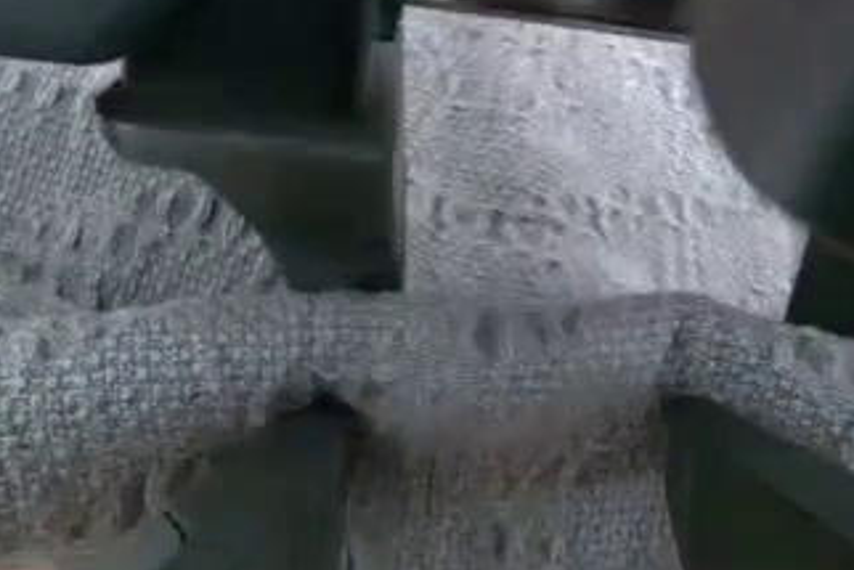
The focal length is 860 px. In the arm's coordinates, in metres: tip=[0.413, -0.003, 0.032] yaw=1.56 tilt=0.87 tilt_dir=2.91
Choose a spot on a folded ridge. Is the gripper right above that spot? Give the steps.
Folded ridge: at (489, 356)
Where the gripper would land: (518, 438)
Gap right in the image ≈ -0.006 m
Gap up in the image ≈ 0.008 m
Image right, in the arm's axes = (cos(yaw), sin(yaw)) = (cos(1.56), sin(1.56)) = (0.011, 1.000)
Image up, in the arm's axes = (-sin(yaw), cos(yaw)) = (-1.000, 0.011)
Move = gap right × image right + gap up × image up = -0.006 × (0.011, 1.000) + 0.008 × (-1.000, 0.011) = (-0.008, -0.006) m
Goal = tip + move = (0.413, -0.003) + (-0.008, -0.006) = (0.405, -0.009) m
Length of the move = √((-0.008)² + (-0.006)²) = 0.010 m
Lined up (within 0.02 m)? 0.010 < 0.02, so yes
